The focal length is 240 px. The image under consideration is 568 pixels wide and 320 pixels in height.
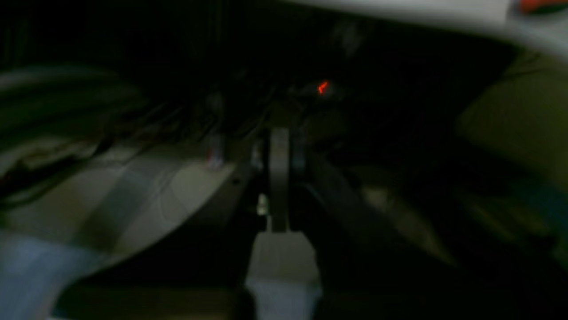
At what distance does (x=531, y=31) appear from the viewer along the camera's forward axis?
17.5cm

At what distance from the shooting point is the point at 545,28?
0.173 m

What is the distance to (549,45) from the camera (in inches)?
7.00

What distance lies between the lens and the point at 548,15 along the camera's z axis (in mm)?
168

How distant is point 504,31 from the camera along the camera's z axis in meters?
0.176

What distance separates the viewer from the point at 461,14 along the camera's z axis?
0.174 metres

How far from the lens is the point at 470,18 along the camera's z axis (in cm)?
17.5
